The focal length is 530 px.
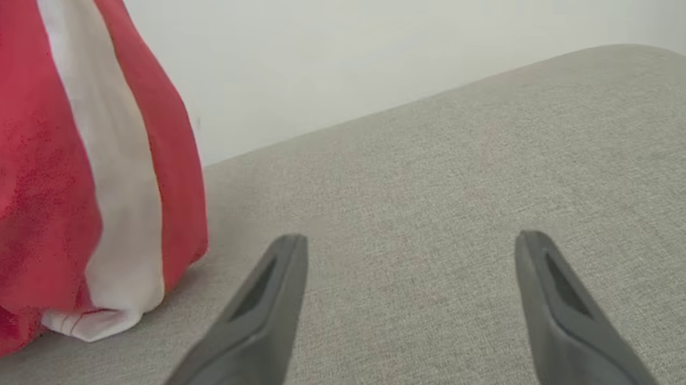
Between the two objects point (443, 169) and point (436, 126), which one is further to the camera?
point (436, 126)

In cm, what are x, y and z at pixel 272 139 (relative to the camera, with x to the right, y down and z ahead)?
(-8.2, -6.4, 65.8)

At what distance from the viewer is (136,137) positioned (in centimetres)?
24.1

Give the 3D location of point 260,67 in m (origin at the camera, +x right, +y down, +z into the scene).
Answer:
(-0.090, -0.140, 0.623)

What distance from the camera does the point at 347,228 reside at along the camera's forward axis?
1.005 feet

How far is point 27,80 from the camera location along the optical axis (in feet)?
0.729

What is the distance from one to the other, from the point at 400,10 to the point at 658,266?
18.22 inches

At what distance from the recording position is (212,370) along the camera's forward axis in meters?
0.078

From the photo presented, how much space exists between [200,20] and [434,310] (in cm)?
47.8

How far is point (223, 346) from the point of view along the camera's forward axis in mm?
83

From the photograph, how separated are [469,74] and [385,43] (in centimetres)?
10.8

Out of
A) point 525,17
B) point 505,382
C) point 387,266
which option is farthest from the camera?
point 525,17

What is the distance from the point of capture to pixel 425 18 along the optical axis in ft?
1.982

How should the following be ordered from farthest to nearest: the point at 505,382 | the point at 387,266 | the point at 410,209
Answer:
1. the point at 410,209
2. the point at 387,266
3. the point at 505,382

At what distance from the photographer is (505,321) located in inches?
8.34

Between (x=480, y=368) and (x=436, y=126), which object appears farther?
(x=436, y=126)

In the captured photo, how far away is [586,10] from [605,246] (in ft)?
1.560

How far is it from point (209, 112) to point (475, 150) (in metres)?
0.388

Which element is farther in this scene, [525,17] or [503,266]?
[525,17]

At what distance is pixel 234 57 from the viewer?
2.025 feet

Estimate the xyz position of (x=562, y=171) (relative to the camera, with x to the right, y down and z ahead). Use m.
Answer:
(0.128, -0.013, 0.290)

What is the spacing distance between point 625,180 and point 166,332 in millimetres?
256

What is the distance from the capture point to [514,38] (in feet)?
2.012
